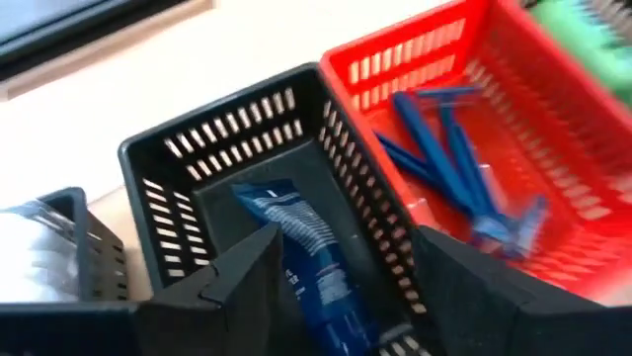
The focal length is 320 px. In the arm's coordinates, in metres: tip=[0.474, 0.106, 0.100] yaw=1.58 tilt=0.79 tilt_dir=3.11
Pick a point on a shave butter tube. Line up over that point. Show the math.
Shave butter tube: at (343, 327)
Spot straight below the gripper: (336, 264)
Error right in the picture ≈ 0.003 m
Error up in the picture ≈ -0.028 m
Picture right, in the arm's axes = (cos(yaw), sin(yaw)) = (cos(1.58), sin(1.58)) = (-0.009, 1.000)
Picture up, in the arm's axes = (-sin(yaw), cos(yaw)) = (-1.000, -0.009)
Move = error right × picture right + error up × picture up = 0.003 × (-0.009, 1.000) + (-0.028) × (-1.000, -0.009) = (0.028, 0.003) m
New position = tip + move = (0.474, 0.106) + (0.028, 0.003) = (0.502, 0.109) m
Length of the move = √(0.028² + 0.003²) = 0.028 m
Lined up to begin with (within 0.02 m)? 0.028 ≥ 0.02, so no
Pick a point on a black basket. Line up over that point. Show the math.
Black basket: at (275, 133)
Spot straight below the gripper: (336, 264)
Error right in the picture ≈ -0.034 m
Error up in the picture ≈ 0.080 m
Picture right, in the arm's axes = (cos(yaw), sin(yaw)) = (cos(1.58), sin(1.58)) = (-0.009, 1.000)
Picture up, in the arm's axes = (-sin(yaw), cos(yaw)) = (-1.000, -0.009)
Move = error right × picture right + error up × picture up = -0.034 × (-0.009, 1.000) + 0.080 × (-1.000, -0.009) = (-0.080, -0.035) m
New position = tip + move = (0.474, 0.106) + (-0.080, -0.035) = (0.394, 0.071) m
Length of the move = √((-0.080)² + (-0.035)²) = 0.087 m
Lined up to begin with (within 0.02 m)? 0.087 ≥ 0.02, so no
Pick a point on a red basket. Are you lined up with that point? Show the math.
Red basket: at (547, 127)
Spot straight below the gripper: (336, 264)
Error right in the picture ≈ 0.121 m
Error up in the picture ≈ 0.074 m
Picture right, in the arm's axes = (cos(yaw), sin(yaw)) = (cos(1.58), sin(1.58)) = (-0.009, 1.000)
Picture up, in the arm's axes = (-sin(yaw), cos(yaw)) = (-1.000, -0.009)
Move = error right × picture right + error up × picture up = 0.121 × (-0.009, 1.000) + 0.074 × (-1.000, -0.009) = (-0.075, 0.120) m
New position = tip + move = (0.474, 0.106) + (-0.075, 0.120) = (0.399, 0.226) m
Length of the move = √((-0.075)² + 0.120²) = 0.142 m
Lined up (within 0.02 m)? 0.142 ≥ 0.02, so no
